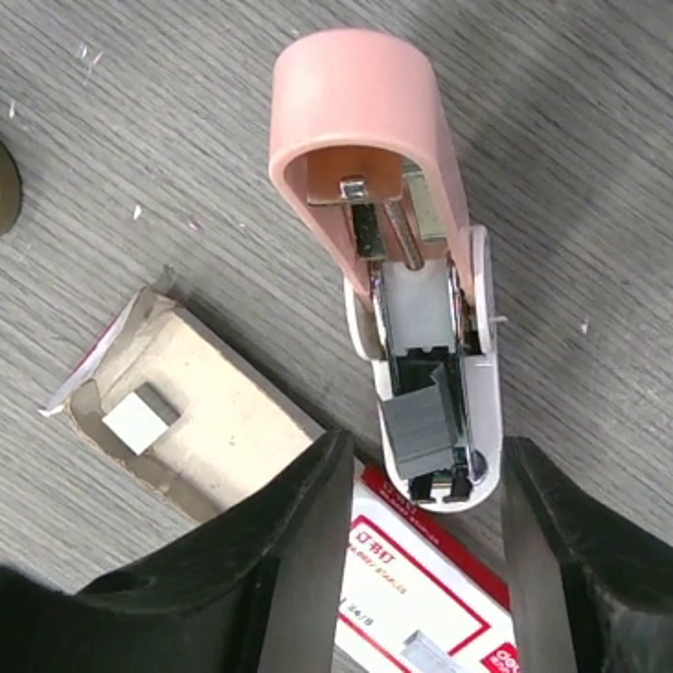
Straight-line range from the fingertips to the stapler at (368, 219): 5 cm.
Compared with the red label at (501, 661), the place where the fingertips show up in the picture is higher.
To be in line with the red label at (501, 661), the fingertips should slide 2 cm to the right.
